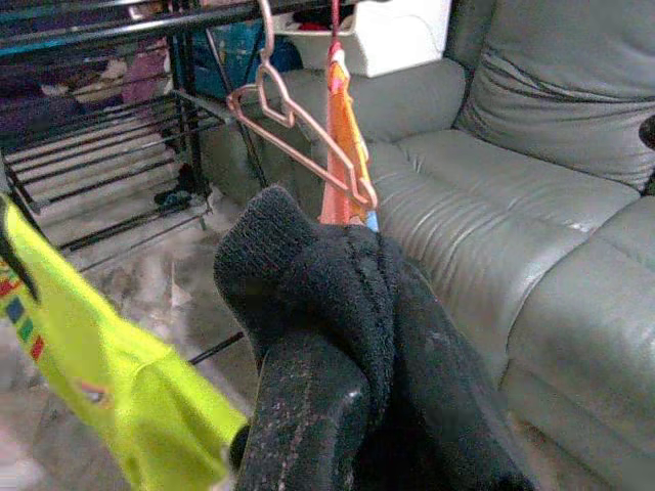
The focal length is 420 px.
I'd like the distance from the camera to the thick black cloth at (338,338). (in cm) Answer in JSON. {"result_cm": 6.8}
